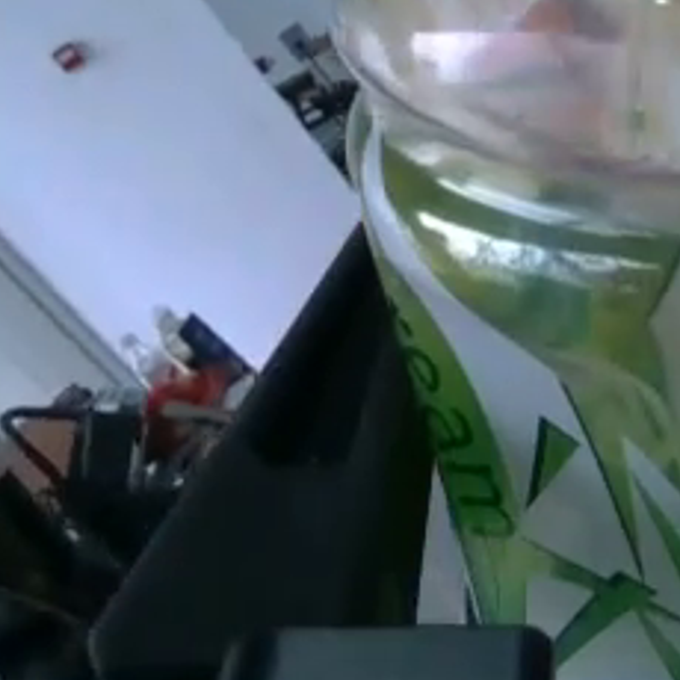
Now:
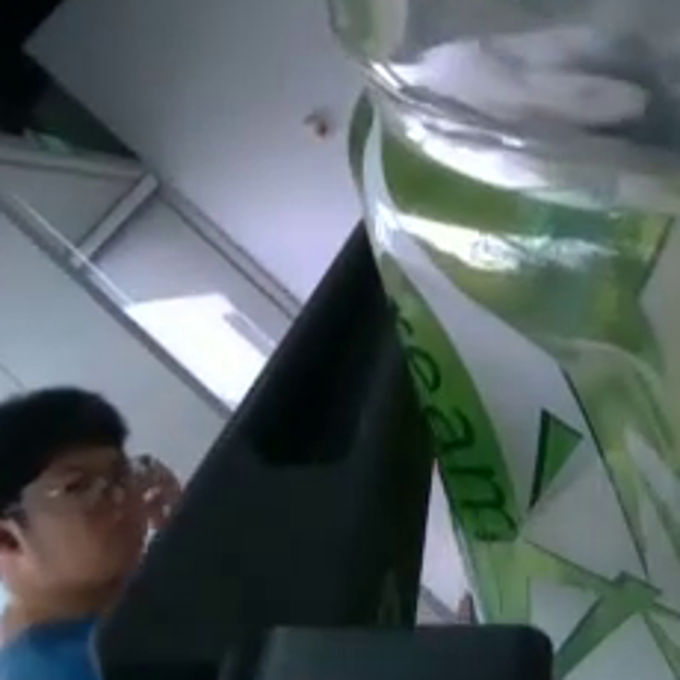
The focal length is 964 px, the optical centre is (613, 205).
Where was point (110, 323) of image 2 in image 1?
out of view
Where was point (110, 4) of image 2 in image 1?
out of view
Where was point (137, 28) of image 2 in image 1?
out of view
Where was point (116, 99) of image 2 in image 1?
out of view
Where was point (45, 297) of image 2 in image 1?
out of view
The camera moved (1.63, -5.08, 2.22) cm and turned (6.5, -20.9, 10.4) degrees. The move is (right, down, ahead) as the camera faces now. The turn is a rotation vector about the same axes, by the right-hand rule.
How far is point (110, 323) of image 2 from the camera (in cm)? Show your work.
In image 1: out of view, so can't triangulate
Depth by eye ≈ 211.6 cm
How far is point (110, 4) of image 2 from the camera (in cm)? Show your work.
In image 1: out of view, so can't triangulate
Depth by eye ≈ 324.5 cm
